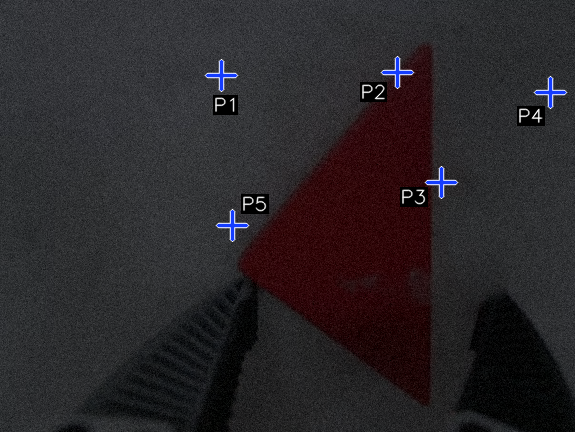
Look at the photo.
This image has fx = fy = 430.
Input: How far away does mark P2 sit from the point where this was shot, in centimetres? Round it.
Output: About 10 cm.
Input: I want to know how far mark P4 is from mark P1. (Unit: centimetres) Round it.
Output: About 7 cm.
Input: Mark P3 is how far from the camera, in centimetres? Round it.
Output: About 11 cm.
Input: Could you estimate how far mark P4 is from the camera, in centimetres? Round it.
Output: About 10 cm.
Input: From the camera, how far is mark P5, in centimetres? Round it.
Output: About 11 cm.
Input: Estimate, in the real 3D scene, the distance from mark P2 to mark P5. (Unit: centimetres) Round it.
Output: About 5 cm.
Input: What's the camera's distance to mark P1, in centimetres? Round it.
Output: About 10 cm.
